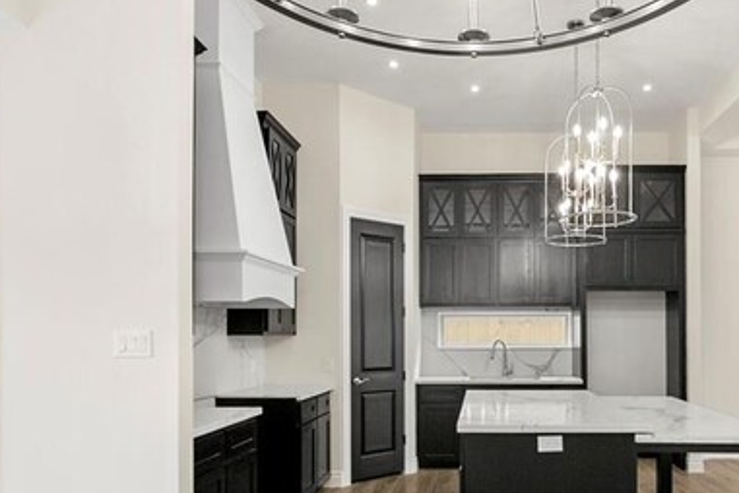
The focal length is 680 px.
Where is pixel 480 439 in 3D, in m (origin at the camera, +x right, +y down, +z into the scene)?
(0.55, 0.95, 3.22)

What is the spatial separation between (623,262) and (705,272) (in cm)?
97

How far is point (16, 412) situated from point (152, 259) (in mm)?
878

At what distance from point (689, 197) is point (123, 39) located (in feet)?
17.1

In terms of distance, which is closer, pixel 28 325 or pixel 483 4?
pixel 28 325

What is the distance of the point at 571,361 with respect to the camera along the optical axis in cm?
677

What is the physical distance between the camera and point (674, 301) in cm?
640

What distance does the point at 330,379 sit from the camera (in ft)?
19.2

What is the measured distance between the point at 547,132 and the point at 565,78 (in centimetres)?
148

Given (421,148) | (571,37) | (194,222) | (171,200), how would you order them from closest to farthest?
1. (571,37)
2. (171,200)
3. (194,222)
4. (421,148)

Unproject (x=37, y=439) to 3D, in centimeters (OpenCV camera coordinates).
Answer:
(-140, 84, 307)

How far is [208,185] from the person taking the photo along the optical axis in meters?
4.06

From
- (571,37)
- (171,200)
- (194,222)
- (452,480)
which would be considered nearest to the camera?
(571,37)

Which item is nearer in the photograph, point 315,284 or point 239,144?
point 239,144

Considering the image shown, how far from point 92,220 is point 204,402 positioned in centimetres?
192

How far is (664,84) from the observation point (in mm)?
5622

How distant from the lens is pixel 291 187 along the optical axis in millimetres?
5831

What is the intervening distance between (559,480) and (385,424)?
308 centimetres

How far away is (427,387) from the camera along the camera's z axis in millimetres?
6400

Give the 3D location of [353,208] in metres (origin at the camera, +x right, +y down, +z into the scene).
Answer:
(-0.11, -0.32, 6.10)

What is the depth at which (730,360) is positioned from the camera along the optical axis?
643cm

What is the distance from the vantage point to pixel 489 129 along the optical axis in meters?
7.10
